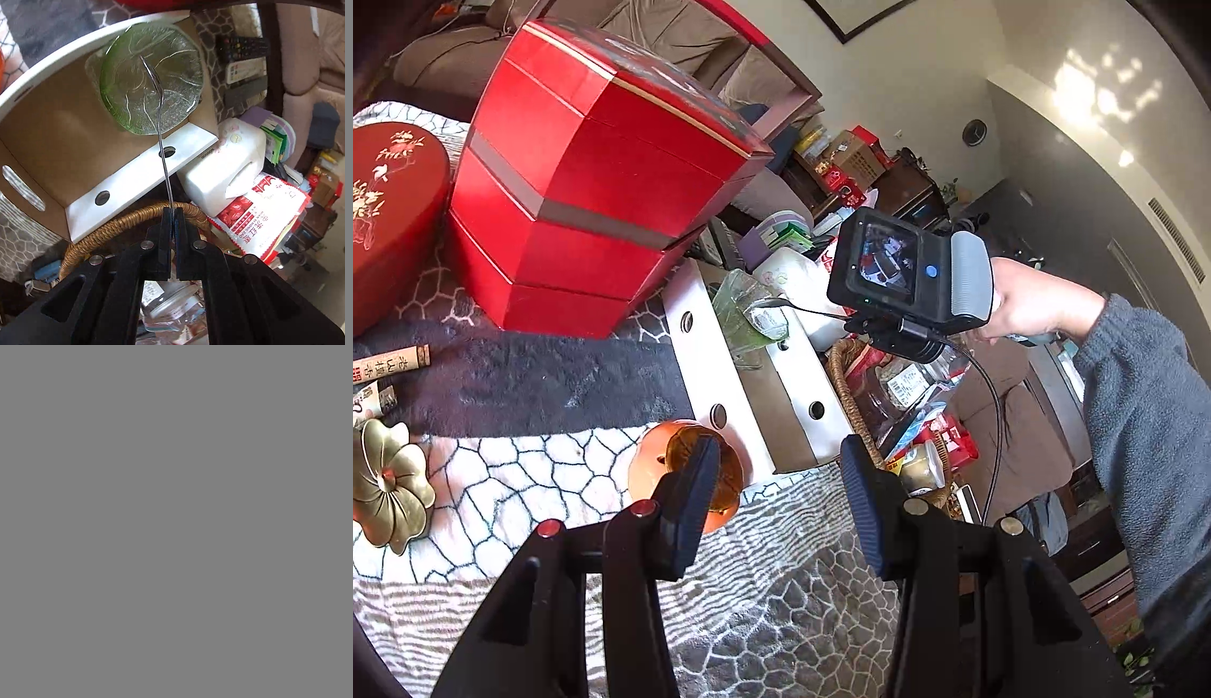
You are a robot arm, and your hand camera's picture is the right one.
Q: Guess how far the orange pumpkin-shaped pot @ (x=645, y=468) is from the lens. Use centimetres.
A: Close to 20.3 cm.
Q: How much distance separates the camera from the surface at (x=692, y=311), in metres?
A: That's 0.341 m.
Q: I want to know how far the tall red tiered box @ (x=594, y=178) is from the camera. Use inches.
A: 5.9 in.
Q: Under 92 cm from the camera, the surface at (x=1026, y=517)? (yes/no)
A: no
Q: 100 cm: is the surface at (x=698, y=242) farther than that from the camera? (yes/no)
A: no
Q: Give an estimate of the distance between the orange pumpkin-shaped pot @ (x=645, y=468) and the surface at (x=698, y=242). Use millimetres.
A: ~393 mm
